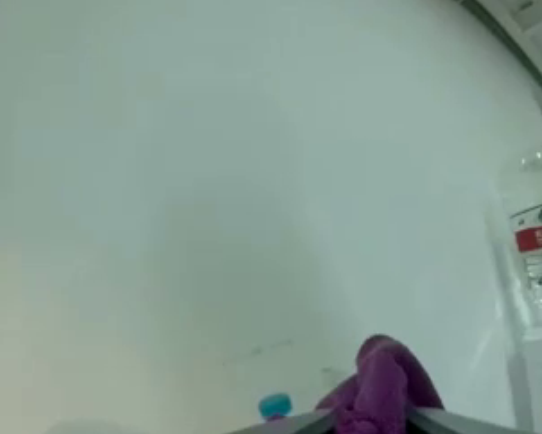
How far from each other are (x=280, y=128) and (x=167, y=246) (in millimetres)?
268

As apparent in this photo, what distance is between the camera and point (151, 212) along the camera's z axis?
14.44 inches

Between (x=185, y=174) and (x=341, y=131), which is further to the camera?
(x=341, y=131)

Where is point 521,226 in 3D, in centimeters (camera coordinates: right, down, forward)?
(61.3, -0.5, 49.0)

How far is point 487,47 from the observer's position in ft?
4.58

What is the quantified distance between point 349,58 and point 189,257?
0.60 metres

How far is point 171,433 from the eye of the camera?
0.27 meters

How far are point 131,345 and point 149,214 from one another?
0.523ft

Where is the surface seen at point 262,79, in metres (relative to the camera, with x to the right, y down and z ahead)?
(-0.025, -0.253, 0.510)

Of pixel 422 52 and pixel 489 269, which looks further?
pixel 422 52

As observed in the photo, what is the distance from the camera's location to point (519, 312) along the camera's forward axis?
56.6cm

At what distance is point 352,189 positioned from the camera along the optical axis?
0.49 m

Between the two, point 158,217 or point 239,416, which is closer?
point 239,416

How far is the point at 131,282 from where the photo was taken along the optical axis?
32.9 centimetres

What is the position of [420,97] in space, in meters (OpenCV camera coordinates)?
(0.412, -0.377, 0.710)

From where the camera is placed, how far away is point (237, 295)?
0.36 meters

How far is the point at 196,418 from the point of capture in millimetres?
283

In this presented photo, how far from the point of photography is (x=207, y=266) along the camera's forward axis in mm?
362

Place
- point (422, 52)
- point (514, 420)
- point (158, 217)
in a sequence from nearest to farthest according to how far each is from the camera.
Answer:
1. point (158, 217)
2. point (514, 420)
3. point (422, 52)

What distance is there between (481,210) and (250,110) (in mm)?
685

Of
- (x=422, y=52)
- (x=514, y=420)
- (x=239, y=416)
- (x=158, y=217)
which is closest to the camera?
(x=239, y=416)

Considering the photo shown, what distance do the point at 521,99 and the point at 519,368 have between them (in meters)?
1.91

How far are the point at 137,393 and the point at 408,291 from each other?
17.92 inches
